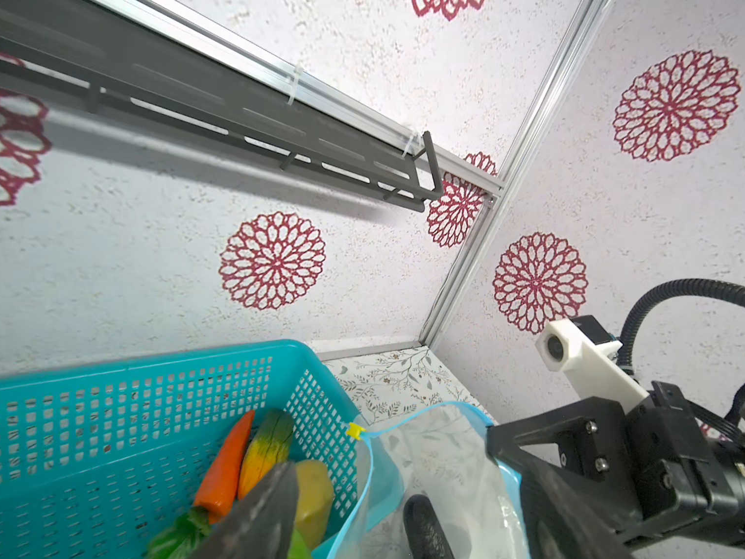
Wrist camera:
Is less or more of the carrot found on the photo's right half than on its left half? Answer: less
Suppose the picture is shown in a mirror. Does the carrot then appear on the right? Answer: yes
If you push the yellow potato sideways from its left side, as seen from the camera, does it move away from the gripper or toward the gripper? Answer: toward the gripper
